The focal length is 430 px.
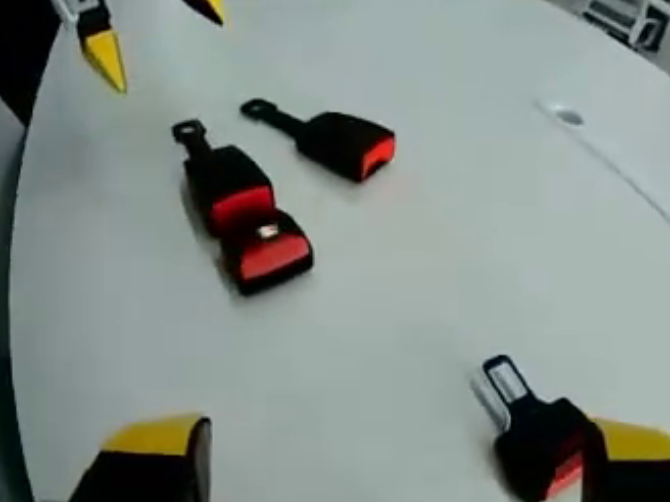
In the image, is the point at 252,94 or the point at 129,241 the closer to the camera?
the point at 129,241

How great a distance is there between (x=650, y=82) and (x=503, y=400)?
79.4 centimetres

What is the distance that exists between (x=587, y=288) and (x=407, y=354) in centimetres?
15.6

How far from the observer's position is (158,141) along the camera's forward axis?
0.364m

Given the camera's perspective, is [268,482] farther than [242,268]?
No

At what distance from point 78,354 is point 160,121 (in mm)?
248

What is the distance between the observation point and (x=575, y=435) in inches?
7.03

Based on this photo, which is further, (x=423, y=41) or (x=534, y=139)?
(x=423, y=41)

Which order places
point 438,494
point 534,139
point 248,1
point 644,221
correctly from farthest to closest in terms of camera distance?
point 248,1 > point 534,139 > point 644,221 > point 438,494

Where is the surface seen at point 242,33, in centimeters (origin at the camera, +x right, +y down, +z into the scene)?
(-13.7, -30.5, 54.6)

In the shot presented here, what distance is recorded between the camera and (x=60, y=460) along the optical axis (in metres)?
0.181

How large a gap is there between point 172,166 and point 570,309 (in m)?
0.332

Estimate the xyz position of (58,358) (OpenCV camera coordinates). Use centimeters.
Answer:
(-17.2, 6.7, 22.1)

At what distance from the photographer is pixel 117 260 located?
0.900 feet

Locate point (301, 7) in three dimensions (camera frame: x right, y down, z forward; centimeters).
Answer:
(-6.4, -41.0, 64.5)

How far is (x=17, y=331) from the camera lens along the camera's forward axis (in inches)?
8.94

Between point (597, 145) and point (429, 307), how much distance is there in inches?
13.19

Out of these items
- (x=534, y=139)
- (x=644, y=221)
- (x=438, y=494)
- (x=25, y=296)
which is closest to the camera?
(x=438, y=494)

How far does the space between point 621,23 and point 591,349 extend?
284.6cm

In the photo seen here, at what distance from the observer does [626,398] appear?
0.737 feet

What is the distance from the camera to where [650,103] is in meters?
0.560

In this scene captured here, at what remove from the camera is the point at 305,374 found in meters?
0.233

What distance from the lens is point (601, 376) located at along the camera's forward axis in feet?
0.775
